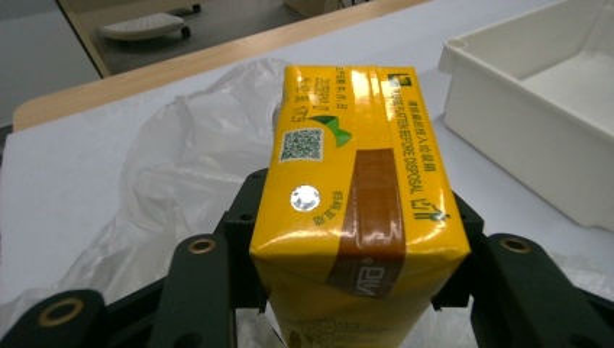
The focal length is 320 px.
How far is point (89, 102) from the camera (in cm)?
38.2
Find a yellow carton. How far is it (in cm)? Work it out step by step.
Pixel: (355, 189)
Edges: (261, 207), (455, 207)
Span in the image = 455 − 261 = 194 px
True span ≈ 4.2 cm
Distance = focal length × true span / span in the image = 320 × 4.2 / 194 = 6.9 cm
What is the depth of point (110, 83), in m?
0.409
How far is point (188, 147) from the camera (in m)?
0.291
